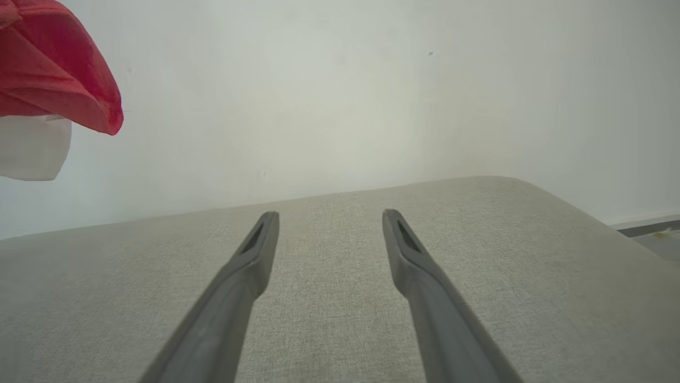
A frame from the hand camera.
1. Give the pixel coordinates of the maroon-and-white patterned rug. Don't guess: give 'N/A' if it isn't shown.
N/A
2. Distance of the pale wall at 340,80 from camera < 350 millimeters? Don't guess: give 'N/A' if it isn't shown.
No
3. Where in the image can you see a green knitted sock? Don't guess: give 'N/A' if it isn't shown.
N/A
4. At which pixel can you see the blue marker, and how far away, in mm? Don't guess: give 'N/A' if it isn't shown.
N/A
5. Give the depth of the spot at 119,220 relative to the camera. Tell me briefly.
606 millimeters, roughly.
